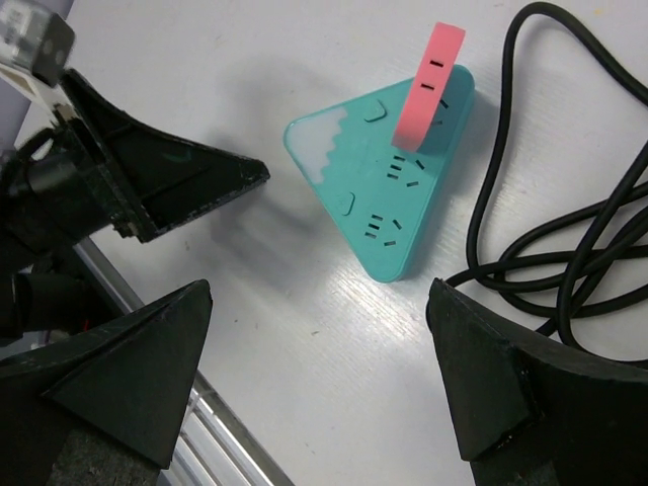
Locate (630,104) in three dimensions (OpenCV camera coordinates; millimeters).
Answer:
(179, -81, 235)

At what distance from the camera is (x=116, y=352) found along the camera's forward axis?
0.284ft

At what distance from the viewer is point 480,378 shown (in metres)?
0.10

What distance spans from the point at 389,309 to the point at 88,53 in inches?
20.11

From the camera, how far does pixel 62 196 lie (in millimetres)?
248

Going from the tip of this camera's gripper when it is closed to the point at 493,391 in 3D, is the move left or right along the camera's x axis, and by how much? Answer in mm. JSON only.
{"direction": "right", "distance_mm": 41}

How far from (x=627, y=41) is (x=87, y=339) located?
1.028 ft

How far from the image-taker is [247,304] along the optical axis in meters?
0.36

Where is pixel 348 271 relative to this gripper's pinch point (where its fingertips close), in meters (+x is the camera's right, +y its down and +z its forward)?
(0.019, 0.006, 0.163)

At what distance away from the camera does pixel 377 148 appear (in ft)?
0.88

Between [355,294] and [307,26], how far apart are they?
239mm

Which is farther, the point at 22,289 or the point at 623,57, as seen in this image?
the point at 22,289

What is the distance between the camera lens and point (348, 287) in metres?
0.31

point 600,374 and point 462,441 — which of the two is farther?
point 462,441

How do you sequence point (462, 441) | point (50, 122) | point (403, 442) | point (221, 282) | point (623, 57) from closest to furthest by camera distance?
point (462, 441), point (623, 57), point (403, 442), point (221, 282), point (50, 122)

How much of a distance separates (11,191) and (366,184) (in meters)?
0.22

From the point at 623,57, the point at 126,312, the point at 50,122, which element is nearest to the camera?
the point at 623,57

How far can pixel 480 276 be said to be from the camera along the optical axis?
252mm

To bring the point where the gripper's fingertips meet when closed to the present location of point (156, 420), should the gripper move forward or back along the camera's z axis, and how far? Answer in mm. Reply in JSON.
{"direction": "back", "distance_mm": 43}

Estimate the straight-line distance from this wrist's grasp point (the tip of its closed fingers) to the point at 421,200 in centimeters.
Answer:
13.6

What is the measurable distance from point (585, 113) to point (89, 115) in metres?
0.29

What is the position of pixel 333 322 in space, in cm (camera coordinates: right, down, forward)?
(0.1, 6.4, 31.4)

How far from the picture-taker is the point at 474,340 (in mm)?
100

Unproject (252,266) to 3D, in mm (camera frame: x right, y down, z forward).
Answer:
(-71, 23, 357)

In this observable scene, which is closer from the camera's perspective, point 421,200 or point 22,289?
point 421,200

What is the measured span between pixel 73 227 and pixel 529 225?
0.30 m

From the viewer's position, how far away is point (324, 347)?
0.32 metres
